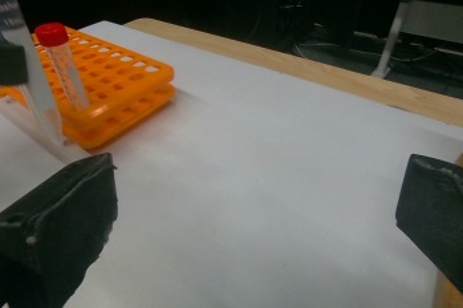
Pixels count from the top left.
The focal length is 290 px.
[INFO] the red cap width (cm): 2.0
[INFO] camera range to the red cap (cm): 21.3
[INFO] the orange rack depth value (cm): 30.3
